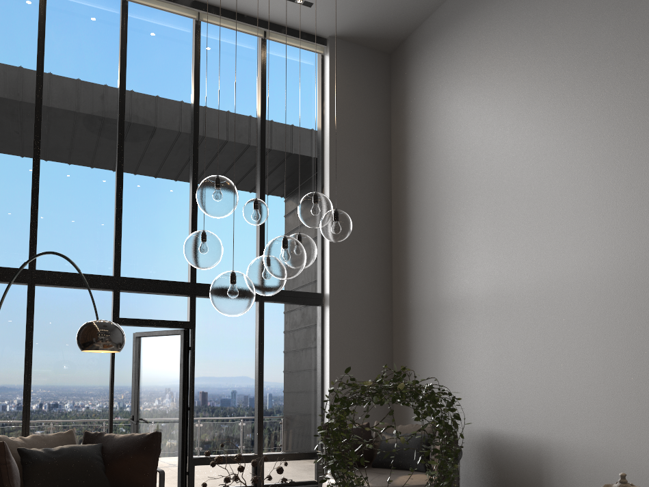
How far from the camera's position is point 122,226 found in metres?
7.02

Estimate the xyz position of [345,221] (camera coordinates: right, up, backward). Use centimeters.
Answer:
(12, 12, -343)

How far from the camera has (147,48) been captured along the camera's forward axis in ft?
25.1

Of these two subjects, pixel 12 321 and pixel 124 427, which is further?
pixel 124 427

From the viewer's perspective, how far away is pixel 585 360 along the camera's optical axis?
5.13m

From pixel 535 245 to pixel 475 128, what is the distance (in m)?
1.73

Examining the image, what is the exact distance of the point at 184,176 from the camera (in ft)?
24.6

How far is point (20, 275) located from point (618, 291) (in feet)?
19.0

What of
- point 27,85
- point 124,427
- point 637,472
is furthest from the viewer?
point 124,427

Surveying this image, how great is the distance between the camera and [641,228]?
16.0ft

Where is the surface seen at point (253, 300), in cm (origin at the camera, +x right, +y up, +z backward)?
(-37, -30, -311)

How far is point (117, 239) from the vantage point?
22.5 feet

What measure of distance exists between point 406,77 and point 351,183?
1.60 metres

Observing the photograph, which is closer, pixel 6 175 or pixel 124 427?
pixel 6 175

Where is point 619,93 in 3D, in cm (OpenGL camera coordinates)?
(247, 123, -528)

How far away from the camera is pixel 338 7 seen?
7.99m

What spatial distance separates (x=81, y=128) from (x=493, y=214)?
4680mm

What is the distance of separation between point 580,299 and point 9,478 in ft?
15.5

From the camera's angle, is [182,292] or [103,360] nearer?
[103,360]

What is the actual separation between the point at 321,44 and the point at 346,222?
18.7 feet

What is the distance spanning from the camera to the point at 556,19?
6.10 m

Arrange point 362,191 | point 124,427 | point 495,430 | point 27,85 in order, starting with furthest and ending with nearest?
point 124,427 → point 362,191 → point 27,85 → point 495,430

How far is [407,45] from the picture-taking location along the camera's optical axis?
336 inches
